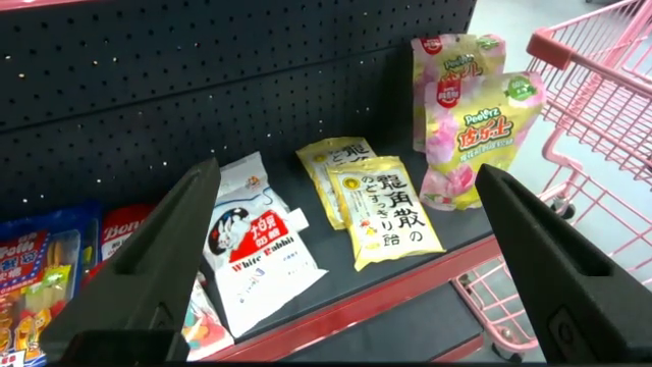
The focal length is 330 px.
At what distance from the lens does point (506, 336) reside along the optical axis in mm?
799

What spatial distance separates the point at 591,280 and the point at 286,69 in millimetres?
486

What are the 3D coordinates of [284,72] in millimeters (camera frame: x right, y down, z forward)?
(-64, -178, 504)

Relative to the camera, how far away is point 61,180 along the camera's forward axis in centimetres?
47.1

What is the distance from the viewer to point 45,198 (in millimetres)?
478

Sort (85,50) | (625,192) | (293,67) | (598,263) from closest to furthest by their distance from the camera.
1. (598,263)
2. (85,50)
3. (293,67)
4. (625,192)

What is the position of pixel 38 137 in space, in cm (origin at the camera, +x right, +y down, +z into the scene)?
(-36.9, -6.9, 42.3)

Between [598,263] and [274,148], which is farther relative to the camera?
[274,148]

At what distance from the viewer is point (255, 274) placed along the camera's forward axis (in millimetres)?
421

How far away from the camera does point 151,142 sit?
1.603 ft

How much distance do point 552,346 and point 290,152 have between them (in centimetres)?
54.9

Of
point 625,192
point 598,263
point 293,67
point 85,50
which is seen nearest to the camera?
point 598,263

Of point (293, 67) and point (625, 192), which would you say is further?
point (625, 192)

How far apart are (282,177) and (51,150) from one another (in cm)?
32.2

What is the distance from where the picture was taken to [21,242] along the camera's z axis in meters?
0.438

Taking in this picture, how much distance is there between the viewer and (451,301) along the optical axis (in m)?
0.841

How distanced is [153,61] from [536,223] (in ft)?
1.513

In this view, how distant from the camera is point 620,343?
0.065 metres

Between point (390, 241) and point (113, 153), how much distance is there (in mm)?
414

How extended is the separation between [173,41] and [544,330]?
467 mm

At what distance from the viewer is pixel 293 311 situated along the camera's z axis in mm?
422

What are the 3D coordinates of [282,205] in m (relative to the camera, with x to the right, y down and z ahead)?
(-0.064, 0.021, 0.481)

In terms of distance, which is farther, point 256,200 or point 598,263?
point 256,200
